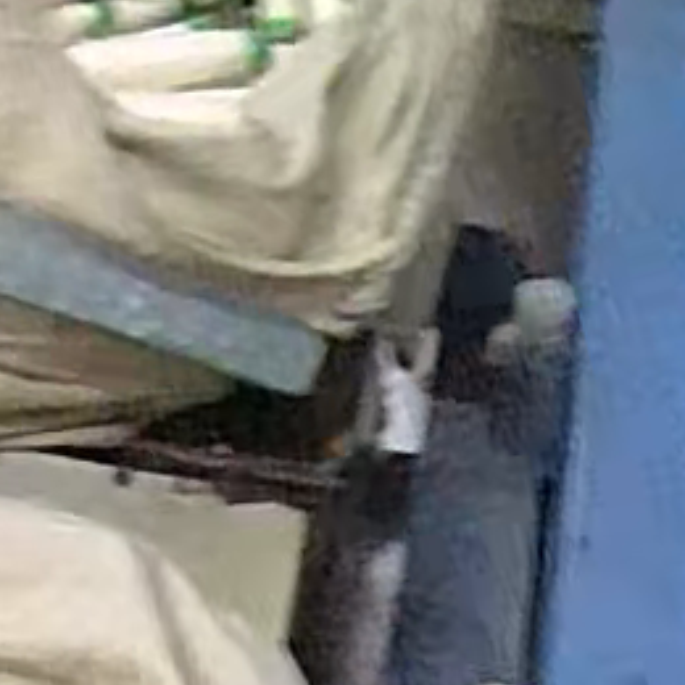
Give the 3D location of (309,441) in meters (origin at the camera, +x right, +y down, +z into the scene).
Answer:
(-0.018, 0.052, 0.852)

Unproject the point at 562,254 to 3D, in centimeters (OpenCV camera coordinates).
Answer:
(17.6, -7.2, 131.4)

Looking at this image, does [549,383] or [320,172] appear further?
[549,383]

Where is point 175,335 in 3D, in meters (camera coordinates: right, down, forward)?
(-0.080, -0.003, 0.762)

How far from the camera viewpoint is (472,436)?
136.6 cm

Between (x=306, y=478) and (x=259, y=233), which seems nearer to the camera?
(x=259, y=233)

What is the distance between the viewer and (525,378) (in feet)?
4.342

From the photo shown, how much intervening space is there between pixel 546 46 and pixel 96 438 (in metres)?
1.000

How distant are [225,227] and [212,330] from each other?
51 millimetres

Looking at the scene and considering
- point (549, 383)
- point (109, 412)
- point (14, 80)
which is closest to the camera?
point (14, 80)

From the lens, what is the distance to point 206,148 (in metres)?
0.734

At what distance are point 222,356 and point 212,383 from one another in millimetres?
35

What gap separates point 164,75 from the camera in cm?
81.3

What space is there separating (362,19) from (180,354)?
0.185 metres

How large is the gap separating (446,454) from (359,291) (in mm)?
622

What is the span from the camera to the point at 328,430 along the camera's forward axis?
852 millimetres

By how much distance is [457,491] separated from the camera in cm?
135.9

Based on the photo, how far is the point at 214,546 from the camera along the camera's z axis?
0.820 m

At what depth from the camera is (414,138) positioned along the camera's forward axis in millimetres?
819

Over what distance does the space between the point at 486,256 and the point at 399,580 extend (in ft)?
0.919

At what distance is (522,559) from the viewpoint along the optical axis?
1.313 m

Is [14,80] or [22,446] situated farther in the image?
[22,446]

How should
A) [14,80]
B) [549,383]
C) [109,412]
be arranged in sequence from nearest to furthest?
[14,80]
[109,412]
[549,383]
